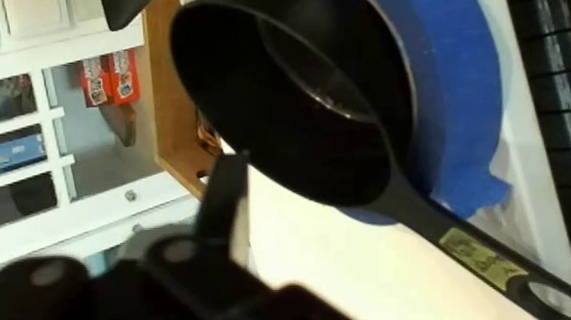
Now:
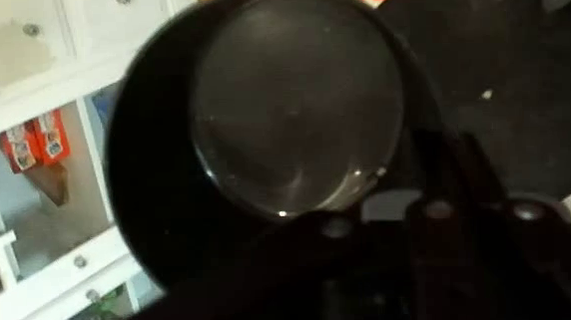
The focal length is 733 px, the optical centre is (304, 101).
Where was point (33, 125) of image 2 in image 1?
[108, 64]
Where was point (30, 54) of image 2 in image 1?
out of view
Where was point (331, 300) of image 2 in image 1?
on the gripper
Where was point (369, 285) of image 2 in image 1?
on the gripper
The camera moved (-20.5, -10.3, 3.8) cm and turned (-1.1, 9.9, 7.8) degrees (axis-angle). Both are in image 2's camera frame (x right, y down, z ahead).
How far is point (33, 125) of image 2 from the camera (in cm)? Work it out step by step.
Same point in image 1: (108, 64)
Lens distortion: small
With the camera's turn undone = (108, 64) rotated by (1.1, -9.9, -7.8) degrees = (-40, 85)
Disparity in x = -40 - 33 = -73 px
Pixels from centre = -40 - 304 = -344 px
Depth = (focal length * move right - pixels from centre * move ahead) / disparity = (733 * (-20.5) - (-344) * 3.8) / (-73) = (-15026.5 - (-1307.2)) / (-73) = -13719.3 / (-73) = 187.9 cm
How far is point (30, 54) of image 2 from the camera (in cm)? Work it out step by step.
Same point in image 1: out of view, so can't triangulate
Depth by eye ≈ 169.2 cm
